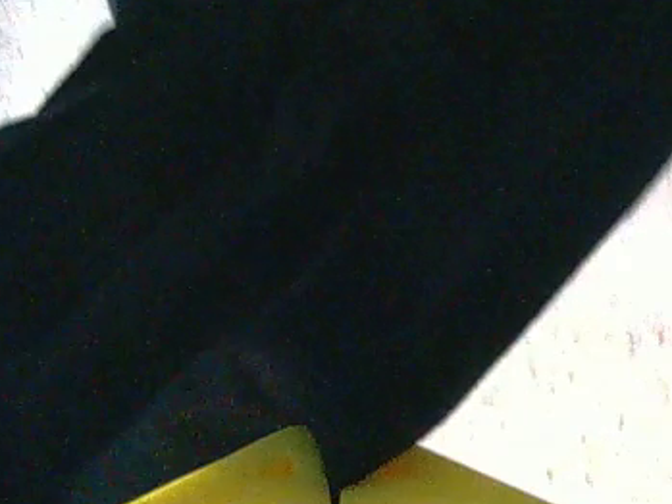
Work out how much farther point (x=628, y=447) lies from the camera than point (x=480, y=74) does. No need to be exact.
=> 53 mm
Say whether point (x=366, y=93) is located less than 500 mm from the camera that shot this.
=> yes
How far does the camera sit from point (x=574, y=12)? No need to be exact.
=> 190 mm
